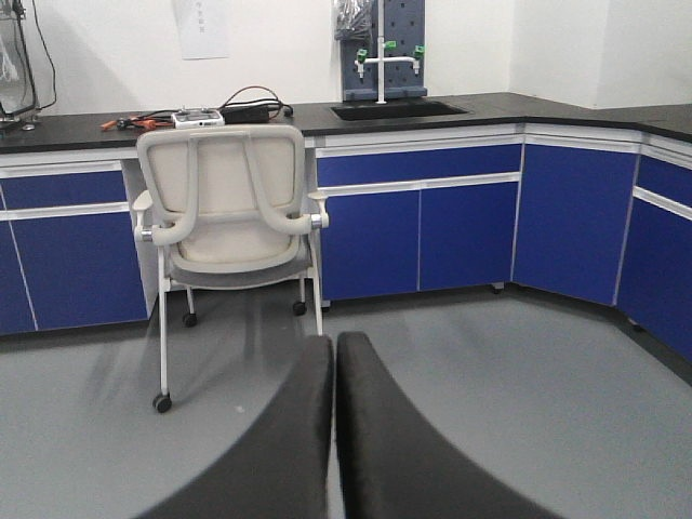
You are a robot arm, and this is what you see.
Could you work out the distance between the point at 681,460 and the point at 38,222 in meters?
2.03 meters
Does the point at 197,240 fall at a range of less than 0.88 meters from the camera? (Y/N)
N
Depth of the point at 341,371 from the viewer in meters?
0.10 meters
